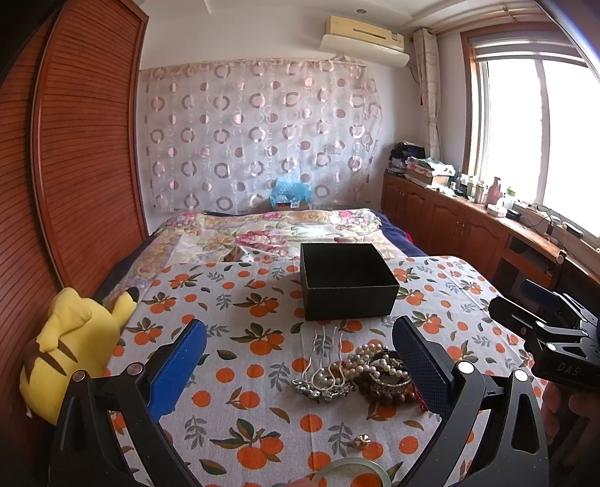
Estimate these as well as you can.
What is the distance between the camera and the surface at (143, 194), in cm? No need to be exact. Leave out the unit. 184
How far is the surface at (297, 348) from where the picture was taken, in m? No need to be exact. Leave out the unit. 0.27
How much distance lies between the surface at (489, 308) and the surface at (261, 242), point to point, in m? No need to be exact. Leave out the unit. 1.13
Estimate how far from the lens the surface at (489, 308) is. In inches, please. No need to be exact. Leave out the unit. 5
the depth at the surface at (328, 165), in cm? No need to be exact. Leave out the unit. 210
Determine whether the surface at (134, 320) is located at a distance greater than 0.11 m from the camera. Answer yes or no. Yes
